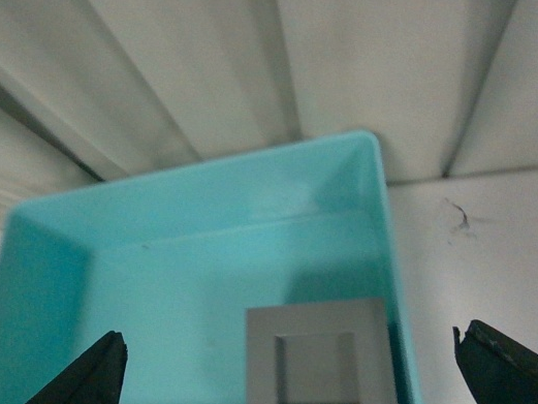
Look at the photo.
Need the left-right offset of the box seen at x=160, y=257 wrt the fingertips.
Options: right 9.2 cm | left 9.2 cm
left 9.2 cm
if the hand moves 70 cm straight ahead, does it still fall short of the box seen at x=160, y=257
Options: No | Yes
No
